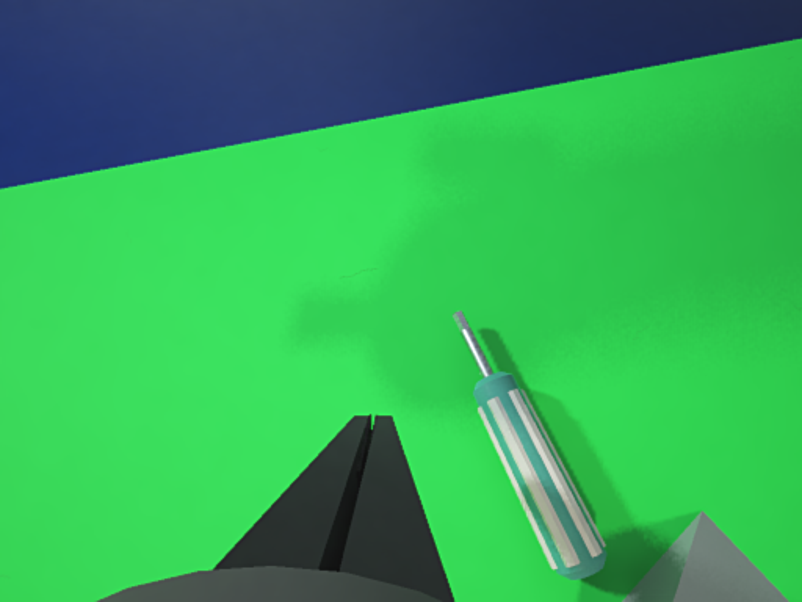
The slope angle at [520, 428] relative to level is 7°.
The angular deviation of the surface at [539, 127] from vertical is 90°.
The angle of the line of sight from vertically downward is 29°.
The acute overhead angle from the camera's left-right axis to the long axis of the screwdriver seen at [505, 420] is 69°.
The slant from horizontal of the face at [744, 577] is 30°.
